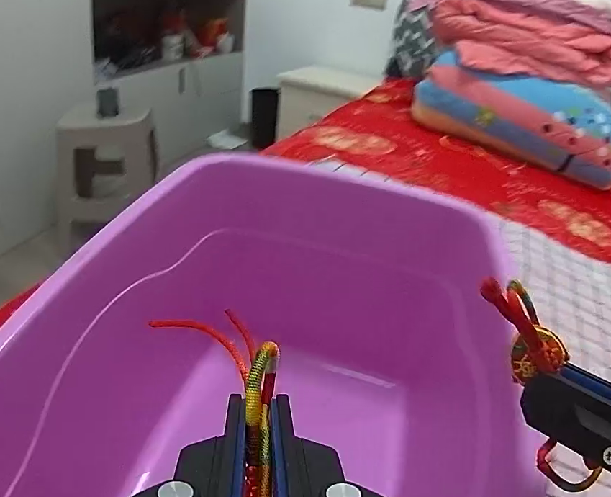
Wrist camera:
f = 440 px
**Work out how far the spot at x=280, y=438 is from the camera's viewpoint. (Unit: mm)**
Roughly 96 millimeters.

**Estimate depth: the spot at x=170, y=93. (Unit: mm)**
I'd estimate 1844 millimeters.

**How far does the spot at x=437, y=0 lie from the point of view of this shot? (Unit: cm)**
Looks like 103.7 centimeters.

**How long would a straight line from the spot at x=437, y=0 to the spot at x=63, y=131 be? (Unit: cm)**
Roughly 111.7 centimeters in a straight line.

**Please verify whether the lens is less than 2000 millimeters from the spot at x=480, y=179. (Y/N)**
Y

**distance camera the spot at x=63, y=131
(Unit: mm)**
It's about 1121 millimeters away.

